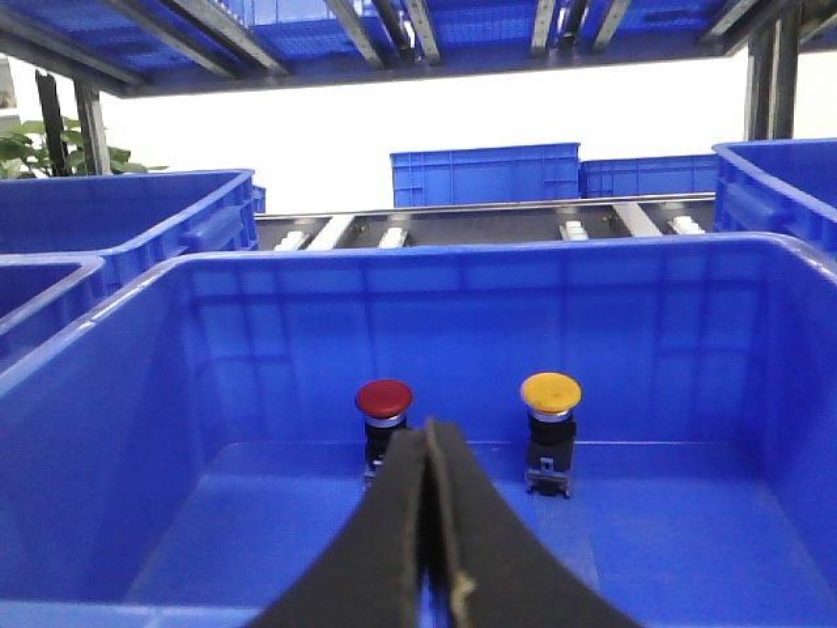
Which direction, left or right, is a sideways-moving arm going if it passes over the red button near (385, 398) before the yellow button near (551, 393)?
Answer: right
Approaching the red button near (385, 398) to sweep it apart from the yellow button near (551, 393): come at it from the right or left, in camera terms?
Answer: right
